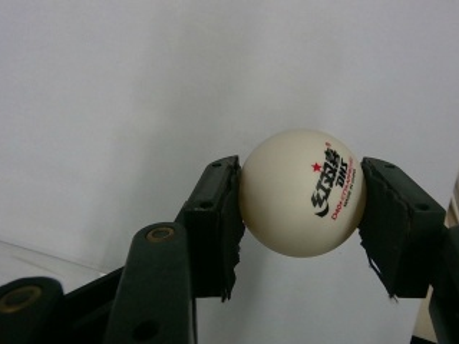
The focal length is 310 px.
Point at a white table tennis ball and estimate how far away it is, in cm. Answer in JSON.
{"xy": [301, 184], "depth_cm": 8.4}
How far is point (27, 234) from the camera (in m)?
0.197
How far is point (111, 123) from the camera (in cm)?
19.9
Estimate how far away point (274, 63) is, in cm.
19.9
